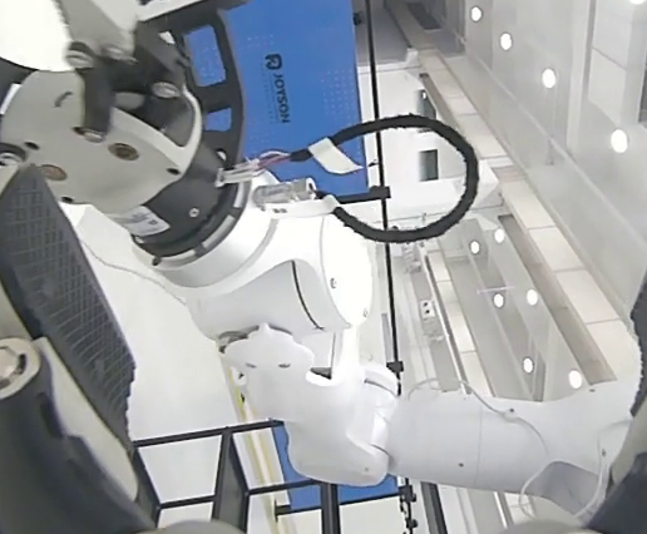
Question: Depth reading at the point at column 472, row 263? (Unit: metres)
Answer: It's about 7.10 metres away.

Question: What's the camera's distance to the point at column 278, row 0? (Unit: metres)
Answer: The camera is 2.72 metres from the point at column 278, row 0.

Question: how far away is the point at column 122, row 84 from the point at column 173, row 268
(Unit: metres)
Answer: About 0.11 metres, straight-line.

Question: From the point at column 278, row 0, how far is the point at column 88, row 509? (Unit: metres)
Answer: Estimated: 2.94 metres.

